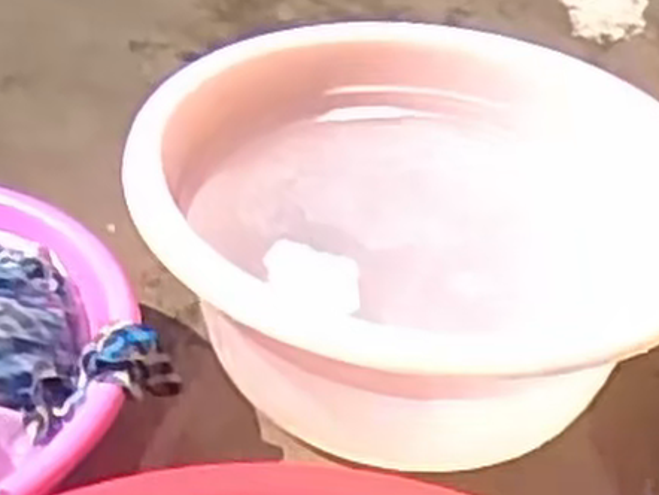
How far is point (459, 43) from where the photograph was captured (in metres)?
0.902

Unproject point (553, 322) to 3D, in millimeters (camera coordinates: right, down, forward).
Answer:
(131, 44, 686)

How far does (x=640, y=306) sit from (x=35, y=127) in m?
0.598

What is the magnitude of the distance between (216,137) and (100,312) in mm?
183

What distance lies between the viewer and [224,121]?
0.866m

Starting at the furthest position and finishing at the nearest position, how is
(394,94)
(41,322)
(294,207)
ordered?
(394,94) > (294,207) > (41,322)

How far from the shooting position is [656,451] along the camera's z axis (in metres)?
0.816

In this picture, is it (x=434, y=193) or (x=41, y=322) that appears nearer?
(x=41, y=322)

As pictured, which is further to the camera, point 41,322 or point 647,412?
point 647,412

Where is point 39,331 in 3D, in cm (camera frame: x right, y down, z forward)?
(-17.8, 5.1, 70.1)

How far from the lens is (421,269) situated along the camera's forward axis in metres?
0.770

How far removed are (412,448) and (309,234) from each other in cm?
16.2

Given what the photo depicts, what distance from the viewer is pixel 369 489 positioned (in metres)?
0.540

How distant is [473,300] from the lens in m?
0.738

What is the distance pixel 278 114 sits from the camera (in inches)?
35.77

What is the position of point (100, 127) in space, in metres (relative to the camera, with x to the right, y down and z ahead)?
(-0.216, -0.113, 1.070)

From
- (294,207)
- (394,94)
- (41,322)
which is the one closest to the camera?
(41,322)

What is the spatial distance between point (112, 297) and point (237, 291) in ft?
0.386

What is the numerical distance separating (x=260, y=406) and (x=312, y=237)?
12.0cm

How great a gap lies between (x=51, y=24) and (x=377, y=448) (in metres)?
0.684

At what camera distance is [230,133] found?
0.880 meters

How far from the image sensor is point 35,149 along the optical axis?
1.006 m
